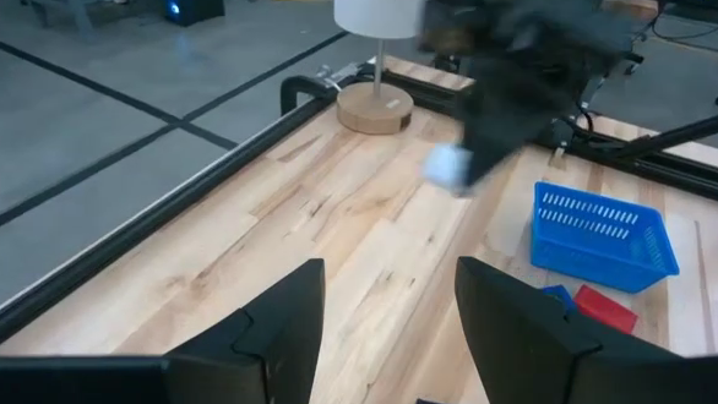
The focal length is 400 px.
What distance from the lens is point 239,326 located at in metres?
0.07

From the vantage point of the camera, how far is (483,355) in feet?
0.29

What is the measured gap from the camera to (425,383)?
37.8 centimetres

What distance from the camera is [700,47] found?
3.58m

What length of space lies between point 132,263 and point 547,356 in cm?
49.9

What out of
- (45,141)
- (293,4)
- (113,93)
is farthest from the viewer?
(293,4)

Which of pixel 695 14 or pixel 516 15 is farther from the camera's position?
pixel 695 14

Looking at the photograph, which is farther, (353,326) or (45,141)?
(45,141)

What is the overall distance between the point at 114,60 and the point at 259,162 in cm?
303.0

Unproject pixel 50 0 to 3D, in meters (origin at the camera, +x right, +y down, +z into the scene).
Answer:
(-2.553, -1.670, 3.274)

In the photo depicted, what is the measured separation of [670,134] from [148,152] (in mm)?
2200

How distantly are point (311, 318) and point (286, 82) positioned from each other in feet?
2.44

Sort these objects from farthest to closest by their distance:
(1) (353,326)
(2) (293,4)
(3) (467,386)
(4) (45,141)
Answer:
1. (2) (293,4)
2. (4) (45,141)
3. (1) (353,326)
4. (3) (467,386)

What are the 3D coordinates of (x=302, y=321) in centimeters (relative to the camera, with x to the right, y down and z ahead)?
(-1.1, 2.3, 7.8)

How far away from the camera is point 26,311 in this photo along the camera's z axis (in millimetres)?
400

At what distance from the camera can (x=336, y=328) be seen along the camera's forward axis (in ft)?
1.37

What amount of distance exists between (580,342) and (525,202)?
57.3cm

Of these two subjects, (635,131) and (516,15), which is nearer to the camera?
(516,15)

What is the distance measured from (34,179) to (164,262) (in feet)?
6.44

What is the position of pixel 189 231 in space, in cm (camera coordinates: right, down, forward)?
(-21.7, 3.8, 50.5)

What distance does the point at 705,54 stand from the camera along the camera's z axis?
3707 millimetres

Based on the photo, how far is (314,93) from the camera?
764mm

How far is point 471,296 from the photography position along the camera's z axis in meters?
0.10
